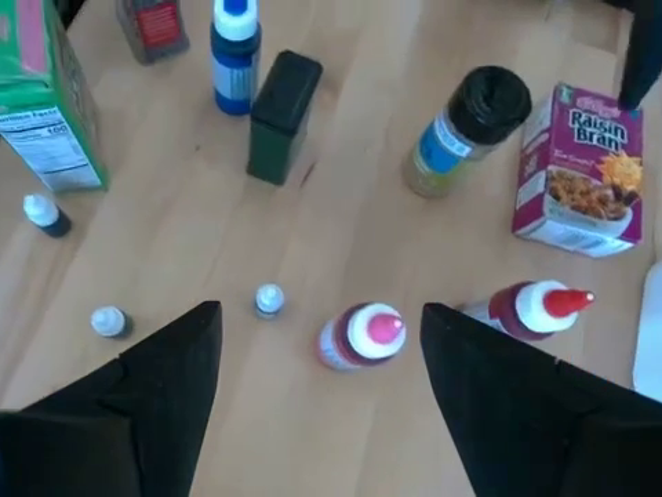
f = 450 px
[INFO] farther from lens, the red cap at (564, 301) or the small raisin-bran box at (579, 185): The small raisin-bran box
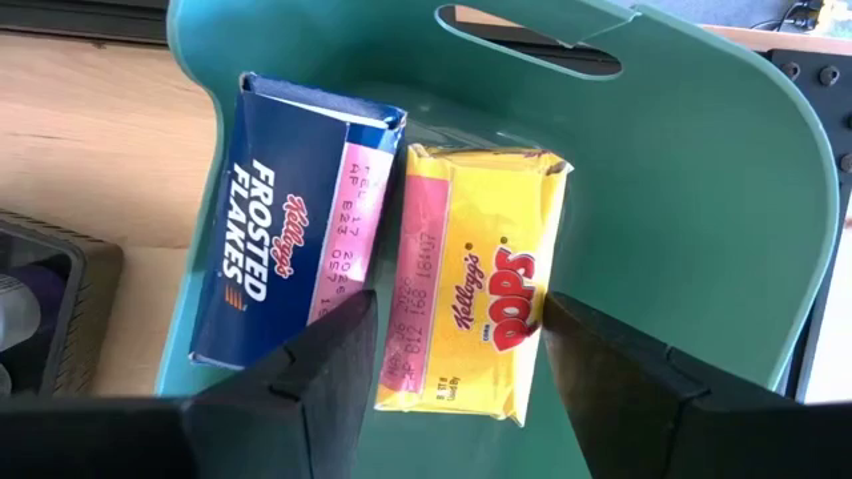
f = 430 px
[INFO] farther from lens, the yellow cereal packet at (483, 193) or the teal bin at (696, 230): The teal bin
